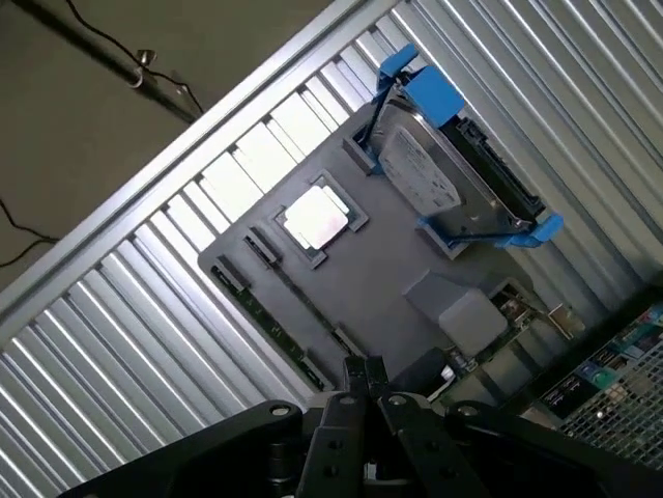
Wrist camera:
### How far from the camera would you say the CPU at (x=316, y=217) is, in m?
0.337 m.

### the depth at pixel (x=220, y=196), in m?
0.359 m.

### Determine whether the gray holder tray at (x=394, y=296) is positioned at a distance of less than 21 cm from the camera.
No.

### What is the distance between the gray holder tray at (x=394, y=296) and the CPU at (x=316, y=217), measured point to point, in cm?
9.5 cm.

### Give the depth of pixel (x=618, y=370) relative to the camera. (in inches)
12.1 in.

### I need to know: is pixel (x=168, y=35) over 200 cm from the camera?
No.

